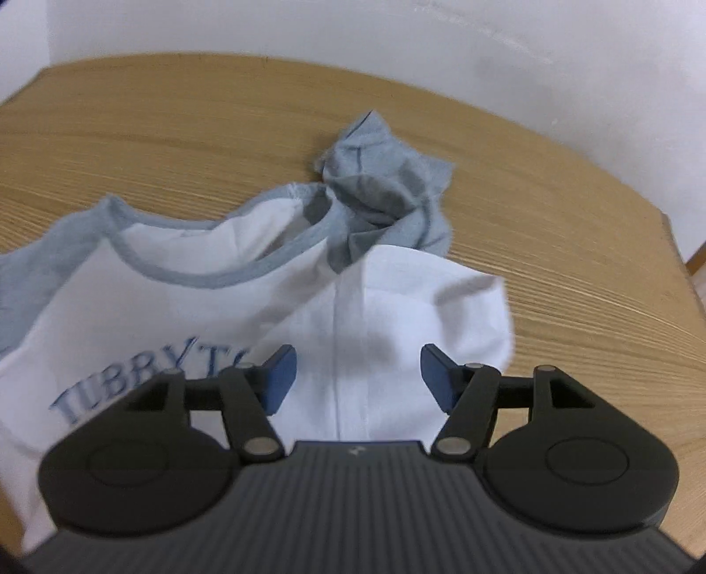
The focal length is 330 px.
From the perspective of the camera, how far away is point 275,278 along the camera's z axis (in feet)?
0.775

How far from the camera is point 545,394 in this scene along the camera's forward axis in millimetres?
78

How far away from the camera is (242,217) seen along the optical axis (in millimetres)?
256

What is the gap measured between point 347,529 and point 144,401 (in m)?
0.070

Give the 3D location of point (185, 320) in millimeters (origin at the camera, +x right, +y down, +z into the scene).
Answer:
(-123, 17, 209)

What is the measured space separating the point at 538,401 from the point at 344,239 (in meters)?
0.211

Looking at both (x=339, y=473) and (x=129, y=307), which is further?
(x=129, y=307)

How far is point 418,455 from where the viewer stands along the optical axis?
0.058 meters

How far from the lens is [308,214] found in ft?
0.886

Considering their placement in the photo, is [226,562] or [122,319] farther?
[122,319]

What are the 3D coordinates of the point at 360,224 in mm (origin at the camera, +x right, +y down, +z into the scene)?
(0, -61, 278)

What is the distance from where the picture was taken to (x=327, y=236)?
0.259 meters

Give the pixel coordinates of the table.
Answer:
[552, 265]

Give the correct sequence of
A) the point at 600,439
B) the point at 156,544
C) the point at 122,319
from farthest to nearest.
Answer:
1. the point at 122,319
2. the point at 600,439
3. the point at 156,544

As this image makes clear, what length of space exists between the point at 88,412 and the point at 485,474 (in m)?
0.235

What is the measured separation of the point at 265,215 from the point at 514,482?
25.9cm

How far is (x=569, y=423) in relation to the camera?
0.198ft

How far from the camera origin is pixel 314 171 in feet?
1.059
